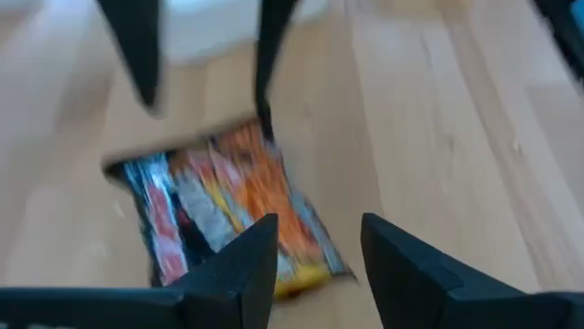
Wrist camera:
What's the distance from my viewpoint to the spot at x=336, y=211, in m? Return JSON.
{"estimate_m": 0.231}
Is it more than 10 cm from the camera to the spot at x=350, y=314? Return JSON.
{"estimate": true}
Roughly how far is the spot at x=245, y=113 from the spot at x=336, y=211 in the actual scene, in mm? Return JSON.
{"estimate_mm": 117}
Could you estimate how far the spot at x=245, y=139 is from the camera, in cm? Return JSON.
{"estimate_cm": 22.0}
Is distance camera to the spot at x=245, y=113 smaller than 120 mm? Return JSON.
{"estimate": false}
